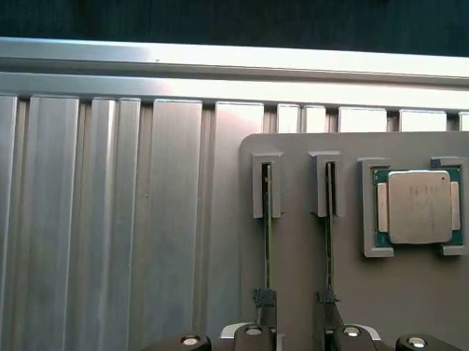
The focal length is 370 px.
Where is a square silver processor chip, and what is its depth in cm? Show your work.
Location: (420, 212)
Edge pixels: (420, 170), (420, 243)
Apparent size = 243 − 170 = 73 px
Real size ≈ 4.3 cm
Distance from the camera = focal length × real size ÷ apparent size = 370 × 4.3 ÷ 73 = 21.8 cm
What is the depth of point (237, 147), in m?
0.236
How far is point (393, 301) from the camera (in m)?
0.226
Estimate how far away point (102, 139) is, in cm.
23.7
